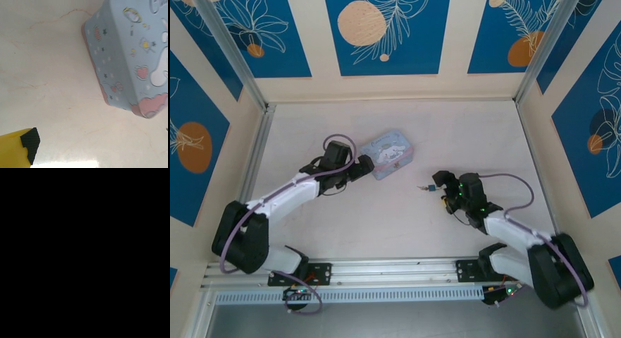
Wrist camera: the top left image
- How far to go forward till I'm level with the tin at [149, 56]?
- Around 7.1 cm.
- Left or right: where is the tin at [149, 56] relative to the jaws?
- Right.
